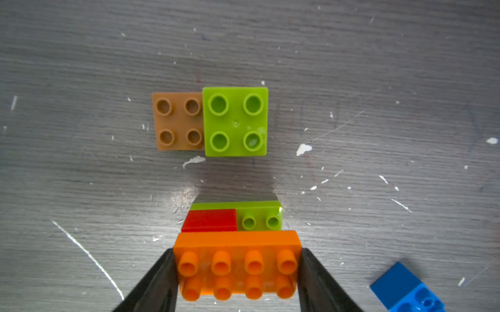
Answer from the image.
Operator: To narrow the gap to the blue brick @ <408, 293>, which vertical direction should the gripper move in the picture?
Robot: down
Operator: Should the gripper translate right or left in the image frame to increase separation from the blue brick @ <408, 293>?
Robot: left
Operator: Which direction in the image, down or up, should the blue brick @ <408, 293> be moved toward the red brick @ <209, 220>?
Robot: up
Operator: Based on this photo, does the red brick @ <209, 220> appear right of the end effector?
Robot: no
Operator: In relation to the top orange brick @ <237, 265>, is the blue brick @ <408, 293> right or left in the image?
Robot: right
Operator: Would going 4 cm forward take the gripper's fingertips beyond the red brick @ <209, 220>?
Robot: yes
